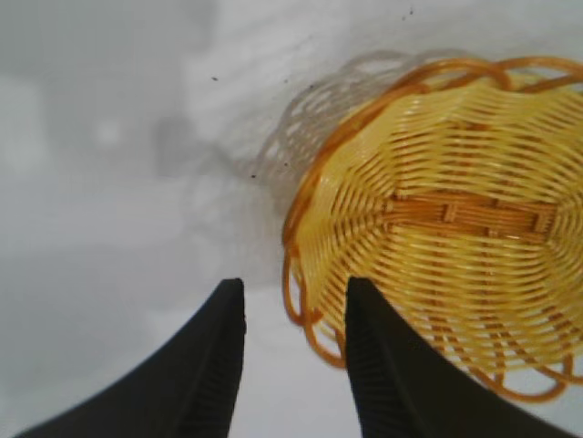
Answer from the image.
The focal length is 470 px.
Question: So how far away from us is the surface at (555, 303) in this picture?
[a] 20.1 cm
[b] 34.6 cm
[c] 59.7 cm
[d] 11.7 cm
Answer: [a]

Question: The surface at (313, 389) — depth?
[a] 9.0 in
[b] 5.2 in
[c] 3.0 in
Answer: [a]

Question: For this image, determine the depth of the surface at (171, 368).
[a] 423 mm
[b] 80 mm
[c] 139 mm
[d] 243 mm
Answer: [b]

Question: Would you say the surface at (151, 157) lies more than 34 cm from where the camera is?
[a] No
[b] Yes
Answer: [a]

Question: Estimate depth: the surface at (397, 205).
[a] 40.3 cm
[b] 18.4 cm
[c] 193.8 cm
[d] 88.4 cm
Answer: [b]

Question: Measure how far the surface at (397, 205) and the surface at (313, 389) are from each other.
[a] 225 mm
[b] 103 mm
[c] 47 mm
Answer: [b]

